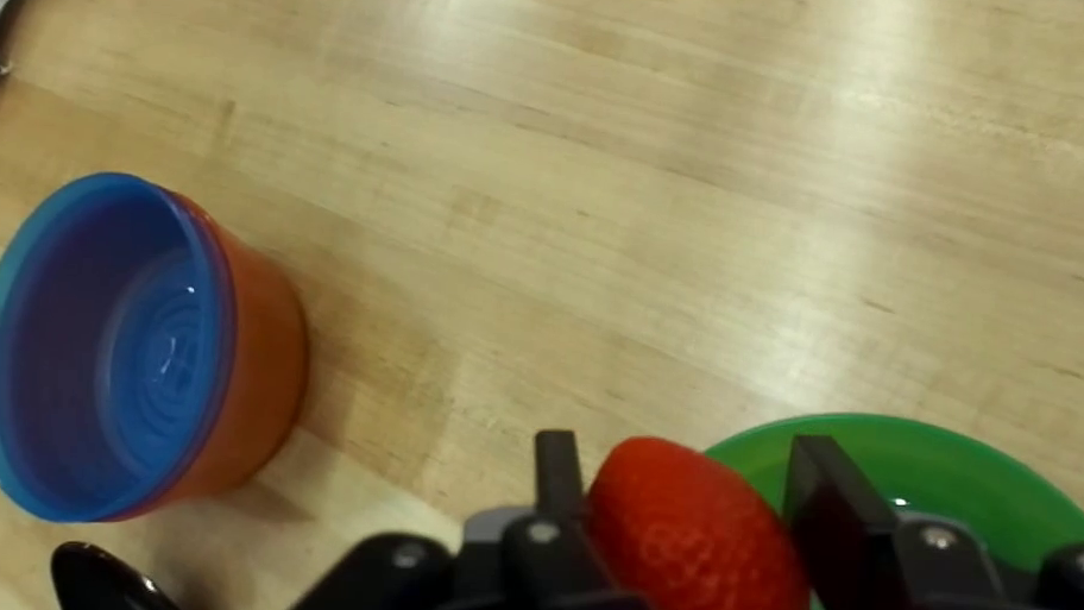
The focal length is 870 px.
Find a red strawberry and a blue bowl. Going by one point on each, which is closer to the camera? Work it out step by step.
Red strawberry: pixel (684, 527), depth ≈ 14.7 cm
Blue bowl: pixel (102, 337), depth ≈ 34.6 cm
Comparison: 14.7 < 34.6
Closer: red strawberry
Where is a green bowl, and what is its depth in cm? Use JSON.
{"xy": [938, 473], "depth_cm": 19.9}
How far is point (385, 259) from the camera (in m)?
0.317
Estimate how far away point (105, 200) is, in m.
0.305
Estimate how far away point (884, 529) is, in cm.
12.9
